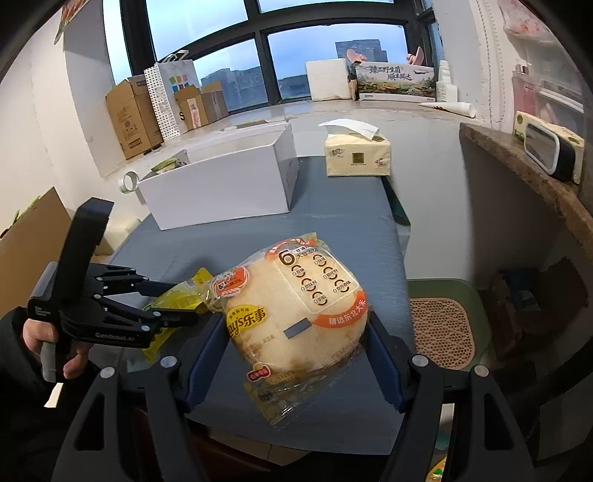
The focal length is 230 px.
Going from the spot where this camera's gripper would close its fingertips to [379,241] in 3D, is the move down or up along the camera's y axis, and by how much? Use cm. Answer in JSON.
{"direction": "up", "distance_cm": 5.7}

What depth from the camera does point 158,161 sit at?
646mm

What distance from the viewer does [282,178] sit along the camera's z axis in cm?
33.7

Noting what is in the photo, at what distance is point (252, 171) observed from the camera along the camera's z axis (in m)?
0.33

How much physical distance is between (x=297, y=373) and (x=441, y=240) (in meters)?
0.75

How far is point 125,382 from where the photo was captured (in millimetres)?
58

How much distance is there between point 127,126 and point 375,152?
1.06 m

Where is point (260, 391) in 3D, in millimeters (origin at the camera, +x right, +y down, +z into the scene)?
(-15, 63, 92)

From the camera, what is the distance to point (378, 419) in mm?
134

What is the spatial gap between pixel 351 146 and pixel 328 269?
36.4cm

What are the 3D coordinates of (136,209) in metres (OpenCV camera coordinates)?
(-0.694, -0.209, 0.826)

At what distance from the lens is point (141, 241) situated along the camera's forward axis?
1.351 feet

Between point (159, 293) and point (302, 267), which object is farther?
point (159, 293)

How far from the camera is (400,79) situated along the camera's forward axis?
55.5 centimetres

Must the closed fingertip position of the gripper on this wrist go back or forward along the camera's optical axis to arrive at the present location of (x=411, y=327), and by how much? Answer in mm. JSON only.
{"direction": "forward", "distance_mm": 61}

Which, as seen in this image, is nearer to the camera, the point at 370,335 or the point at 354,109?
the point at 370,335

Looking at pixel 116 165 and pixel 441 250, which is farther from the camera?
pixel 116 165

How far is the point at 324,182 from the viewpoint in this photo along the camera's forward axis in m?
0.43

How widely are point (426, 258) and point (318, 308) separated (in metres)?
0.77

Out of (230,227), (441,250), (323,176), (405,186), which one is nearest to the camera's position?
(230,227)

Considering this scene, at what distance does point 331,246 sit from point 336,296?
18.9 centimetres

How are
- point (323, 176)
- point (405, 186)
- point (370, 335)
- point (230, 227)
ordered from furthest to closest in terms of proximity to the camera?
1. point (405, 186)
2. point (323, 176)
3. point (230, 227)
4. point (370, 335)

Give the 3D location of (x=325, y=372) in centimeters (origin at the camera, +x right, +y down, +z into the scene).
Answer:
(1.5, 5.3, 9.5)

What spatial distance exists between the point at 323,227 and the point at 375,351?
249 millimetres

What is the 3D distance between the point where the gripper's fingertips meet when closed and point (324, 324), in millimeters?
35

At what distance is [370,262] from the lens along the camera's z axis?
0.26 meters

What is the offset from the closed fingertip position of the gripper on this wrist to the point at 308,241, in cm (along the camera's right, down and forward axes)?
(0.9, -4.6, 0.5)
